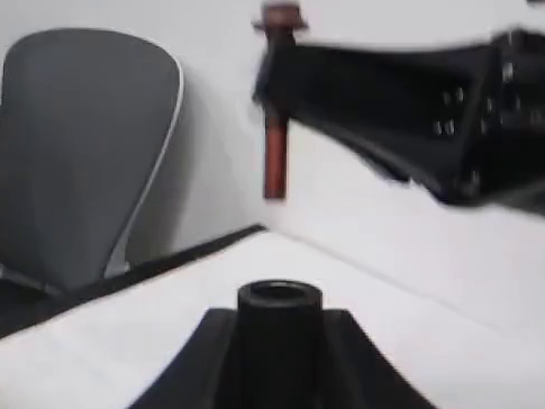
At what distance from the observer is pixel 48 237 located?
1.017m

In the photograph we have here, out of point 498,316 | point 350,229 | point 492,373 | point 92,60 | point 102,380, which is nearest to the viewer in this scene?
point 102,380

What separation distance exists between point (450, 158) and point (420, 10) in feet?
1.777

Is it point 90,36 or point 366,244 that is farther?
point 90,36

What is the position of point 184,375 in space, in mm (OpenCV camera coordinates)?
(-14, 26, 86)

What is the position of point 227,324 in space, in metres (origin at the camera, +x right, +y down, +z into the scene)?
(-0.009, 0.023, 0.105)

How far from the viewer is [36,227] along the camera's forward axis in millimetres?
1044

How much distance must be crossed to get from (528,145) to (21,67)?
1.097m

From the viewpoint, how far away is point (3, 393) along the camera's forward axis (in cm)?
46.5

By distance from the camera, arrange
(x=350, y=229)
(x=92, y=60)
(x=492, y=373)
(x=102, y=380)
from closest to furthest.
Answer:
(x=102, y=380), (x=492, y=373), (x=350, y=229), (x=92, y=60)

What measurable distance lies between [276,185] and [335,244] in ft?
2.026

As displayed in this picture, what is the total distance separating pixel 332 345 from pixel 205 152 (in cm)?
86.2

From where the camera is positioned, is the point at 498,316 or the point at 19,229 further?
the point at 19,229

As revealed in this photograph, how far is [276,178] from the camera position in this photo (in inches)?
7.87

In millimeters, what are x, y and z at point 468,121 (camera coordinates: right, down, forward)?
(60, -25, 171)

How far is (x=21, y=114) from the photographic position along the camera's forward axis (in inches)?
42.17

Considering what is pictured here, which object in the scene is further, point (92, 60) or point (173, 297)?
point (92, 60)

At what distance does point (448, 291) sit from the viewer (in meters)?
0.707

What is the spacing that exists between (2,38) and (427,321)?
115.4 centimetres

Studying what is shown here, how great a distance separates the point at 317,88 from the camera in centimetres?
18.2

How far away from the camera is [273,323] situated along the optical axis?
10.5 centimetres

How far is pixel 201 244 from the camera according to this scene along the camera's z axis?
767 mm

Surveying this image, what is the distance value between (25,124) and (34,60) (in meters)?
0.122
